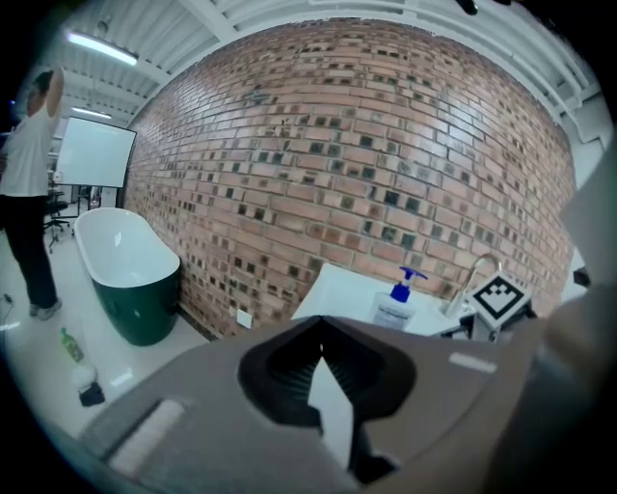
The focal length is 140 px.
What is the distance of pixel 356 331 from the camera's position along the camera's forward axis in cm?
7.8

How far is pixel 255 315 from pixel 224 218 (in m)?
0.485

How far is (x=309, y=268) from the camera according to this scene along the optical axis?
54.1cm

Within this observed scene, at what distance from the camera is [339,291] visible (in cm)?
45.2

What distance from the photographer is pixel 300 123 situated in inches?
18.77

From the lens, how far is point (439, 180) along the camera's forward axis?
384 mm

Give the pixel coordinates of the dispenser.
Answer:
(397, 304)

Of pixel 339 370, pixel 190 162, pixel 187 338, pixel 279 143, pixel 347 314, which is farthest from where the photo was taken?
pixel 187 338

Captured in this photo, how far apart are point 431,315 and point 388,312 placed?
0.381 meters

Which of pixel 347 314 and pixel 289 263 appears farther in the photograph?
pixel 289 263

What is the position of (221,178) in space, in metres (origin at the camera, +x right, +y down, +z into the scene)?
(-0.434, -0.329, 0.597)

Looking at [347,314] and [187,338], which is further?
[187,338]

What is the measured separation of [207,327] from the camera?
0.773 meters

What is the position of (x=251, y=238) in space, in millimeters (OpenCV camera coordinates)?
(-256, -32, 591)

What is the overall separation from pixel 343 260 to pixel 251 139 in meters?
0.652

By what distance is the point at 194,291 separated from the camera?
2.486 ft

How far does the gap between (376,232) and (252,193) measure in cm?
50.8

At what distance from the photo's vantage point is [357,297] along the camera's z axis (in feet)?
1.463
